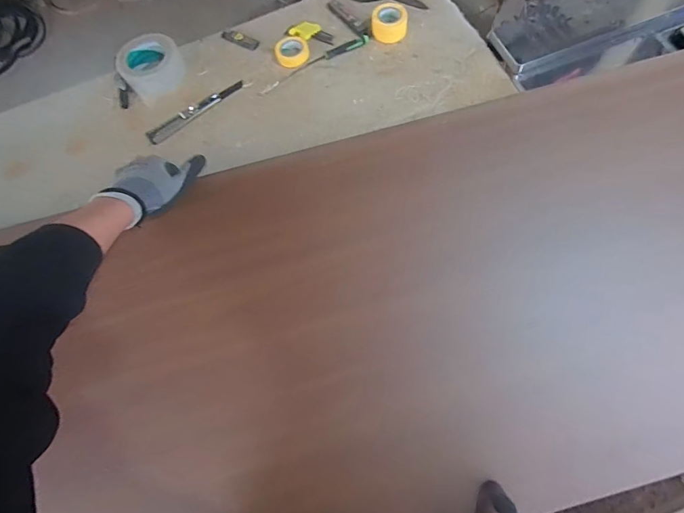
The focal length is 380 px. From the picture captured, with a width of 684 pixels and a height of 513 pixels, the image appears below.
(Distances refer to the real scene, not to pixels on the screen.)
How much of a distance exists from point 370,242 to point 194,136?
1.246 feet

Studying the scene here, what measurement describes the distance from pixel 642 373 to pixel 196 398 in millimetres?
653

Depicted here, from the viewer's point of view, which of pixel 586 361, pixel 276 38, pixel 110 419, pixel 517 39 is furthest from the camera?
pixel 276 38

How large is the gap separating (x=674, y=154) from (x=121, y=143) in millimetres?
976

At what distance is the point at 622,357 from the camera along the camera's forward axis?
571 mm

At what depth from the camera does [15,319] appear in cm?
31.4

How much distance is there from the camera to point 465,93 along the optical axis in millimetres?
665

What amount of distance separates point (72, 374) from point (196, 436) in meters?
0.188

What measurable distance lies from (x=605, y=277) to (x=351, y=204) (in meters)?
0.425

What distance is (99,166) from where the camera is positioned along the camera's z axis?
0.735 metres

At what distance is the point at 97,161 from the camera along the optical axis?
0.726 metres

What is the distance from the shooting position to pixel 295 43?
2.418ft

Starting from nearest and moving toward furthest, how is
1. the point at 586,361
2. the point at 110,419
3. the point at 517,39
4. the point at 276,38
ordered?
1. the point at 110,419
2. the point at 586,361
3. the point at 517,39
4. the point at 276,38

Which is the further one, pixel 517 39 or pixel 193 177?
pixel 517 39

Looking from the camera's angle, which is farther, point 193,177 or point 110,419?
point 193,177

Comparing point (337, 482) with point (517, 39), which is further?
point (517, 39)

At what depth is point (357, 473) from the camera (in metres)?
0.564

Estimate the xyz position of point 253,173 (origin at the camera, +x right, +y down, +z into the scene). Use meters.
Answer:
(-0.132, -0.126, 0.575)

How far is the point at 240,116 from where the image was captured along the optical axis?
0.691 metres

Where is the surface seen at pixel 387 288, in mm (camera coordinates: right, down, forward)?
(73, 51, 609)

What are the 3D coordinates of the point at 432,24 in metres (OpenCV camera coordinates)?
(0.176, -0.452, 0.716)

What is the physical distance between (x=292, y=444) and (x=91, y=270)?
350 millimetres

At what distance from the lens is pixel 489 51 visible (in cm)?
68.4
